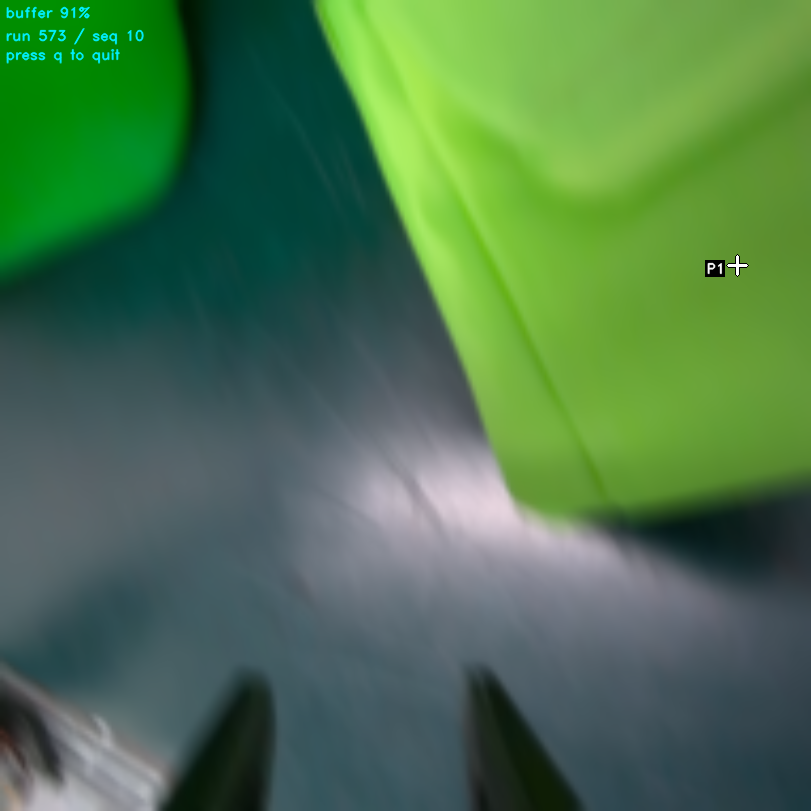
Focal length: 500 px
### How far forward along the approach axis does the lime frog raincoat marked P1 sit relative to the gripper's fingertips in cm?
1.7 centimetres.

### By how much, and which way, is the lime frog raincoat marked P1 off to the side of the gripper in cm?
Right: 6.0 centimetres.

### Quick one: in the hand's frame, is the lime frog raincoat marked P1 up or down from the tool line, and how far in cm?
Up: 7.5 centimetres.

